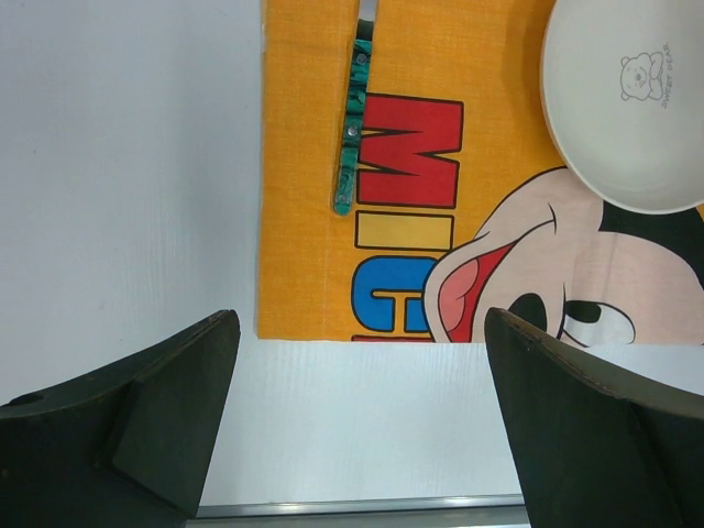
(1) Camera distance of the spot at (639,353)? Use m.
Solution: Approximately 0.364 m.
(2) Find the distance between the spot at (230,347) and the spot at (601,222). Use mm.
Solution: Looks like 305 mm.
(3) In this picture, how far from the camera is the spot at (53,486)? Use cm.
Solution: Somewhere near 6.3 cm.
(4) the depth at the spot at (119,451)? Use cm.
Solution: That's 7.8 cm.
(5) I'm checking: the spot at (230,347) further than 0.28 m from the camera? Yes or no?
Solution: No.
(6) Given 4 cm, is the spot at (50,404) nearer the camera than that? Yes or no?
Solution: No.
